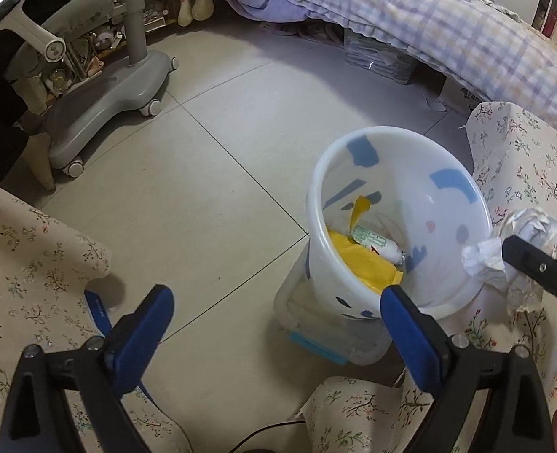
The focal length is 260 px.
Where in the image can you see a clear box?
[316, 343]

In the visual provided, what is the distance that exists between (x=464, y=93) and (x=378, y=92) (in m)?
0.327

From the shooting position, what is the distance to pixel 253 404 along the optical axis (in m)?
0.381

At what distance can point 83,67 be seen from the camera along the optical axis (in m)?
0.830

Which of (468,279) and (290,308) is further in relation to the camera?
(290,308)

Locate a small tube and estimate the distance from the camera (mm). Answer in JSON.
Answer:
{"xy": [375, 242], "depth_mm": 332}

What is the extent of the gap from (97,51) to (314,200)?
56.83 inches

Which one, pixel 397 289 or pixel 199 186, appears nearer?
pixel 397 289

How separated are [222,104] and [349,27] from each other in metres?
0.452

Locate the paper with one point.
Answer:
[484,255]

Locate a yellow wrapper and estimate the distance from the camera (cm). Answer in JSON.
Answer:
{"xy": [354, 255], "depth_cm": 30.6}

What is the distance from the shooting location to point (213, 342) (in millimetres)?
431

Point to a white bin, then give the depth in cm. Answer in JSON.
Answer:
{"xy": [396, 130], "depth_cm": 23.0}

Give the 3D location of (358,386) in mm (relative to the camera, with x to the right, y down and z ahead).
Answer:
(98, 198, 265)

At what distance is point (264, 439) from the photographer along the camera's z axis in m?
0.348

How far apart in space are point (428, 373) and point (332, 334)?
0.910 feet

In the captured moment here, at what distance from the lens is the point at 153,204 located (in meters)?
0.563

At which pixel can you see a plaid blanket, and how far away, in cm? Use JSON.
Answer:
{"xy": [455, 27], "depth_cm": 33.4}

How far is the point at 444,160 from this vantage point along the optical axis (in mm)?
225

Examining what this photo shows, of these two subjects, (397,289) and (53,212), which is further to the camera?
(53,212)

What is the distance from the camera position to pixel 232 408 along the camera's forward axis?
0.376 metres

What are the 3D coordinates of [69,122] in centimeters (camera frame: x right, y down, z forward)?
(-68.1, -33.2, 58.9)

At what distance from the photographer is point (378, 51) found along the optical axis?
0.710 meters
